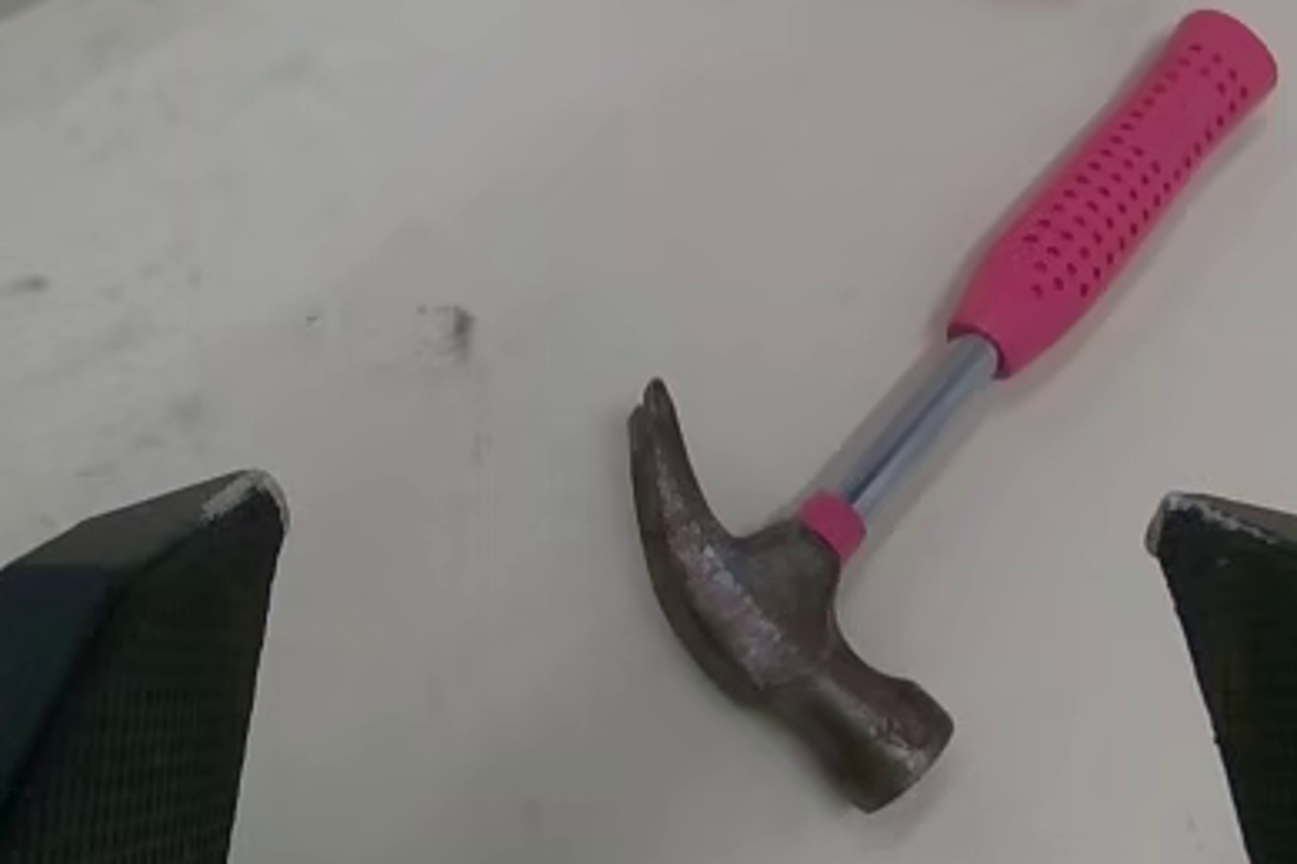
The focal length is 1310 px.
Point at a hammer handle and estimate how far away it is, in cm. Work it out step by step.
Position in the image: (1061, 255)
Edges: (1071, 158), (1153, 226)
Size in pixels = sqrt((1153 - 1071)**2 + (226 - 158)**2) = 107 px
True size ~ 2.0 cm
Distance = focal length * true size / size in pixels = 1310 * 2.0 / 107 = 24.5 cm
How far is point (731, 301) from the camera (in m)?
0.23
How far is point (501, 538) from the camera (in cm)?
21.0
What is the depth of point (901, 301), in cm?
24.0
